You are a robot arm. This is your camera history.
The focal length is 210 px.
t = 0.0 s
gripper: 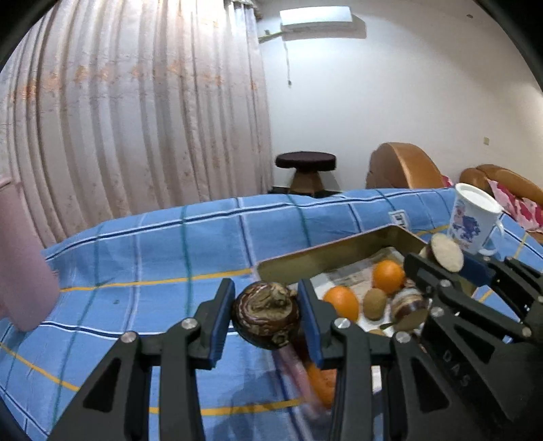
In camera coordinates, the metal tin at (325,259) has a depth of 225 mm.
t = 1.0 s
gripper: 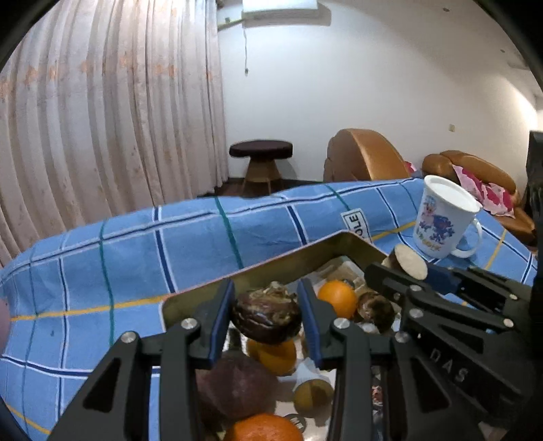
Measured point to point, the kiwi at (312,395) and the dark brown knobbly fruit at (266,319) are 68 mm apart.
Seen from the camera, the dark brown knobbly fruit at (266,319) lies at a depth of 92 mm.
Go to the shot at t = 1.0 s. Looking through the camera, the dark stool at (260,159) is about 1822 mm away.
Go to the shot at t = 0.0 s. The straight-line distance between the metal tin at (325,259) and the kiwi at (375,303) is 77 mm.
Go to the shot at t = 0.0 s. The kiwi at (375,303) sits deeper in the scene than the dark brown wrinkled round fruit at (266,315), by 69 mm.
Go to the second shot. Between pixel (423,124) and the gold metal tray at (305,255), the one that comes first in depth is the gold metal tray at (305,255).
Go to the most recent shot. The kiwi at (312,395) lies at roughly 98 mm from the camera.
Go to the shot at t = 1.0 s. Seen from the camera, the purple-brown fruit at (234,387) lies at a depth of 85 mm.
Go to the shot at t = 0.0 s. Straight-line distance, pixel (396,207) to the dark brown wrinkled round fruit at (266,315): 286 mm.
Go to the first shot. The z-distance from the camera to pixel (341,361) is 61 mm.
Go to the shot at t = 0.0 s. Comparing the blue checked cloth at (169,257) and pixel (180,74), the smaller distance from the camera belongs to the blue checked cloth at (169,257).
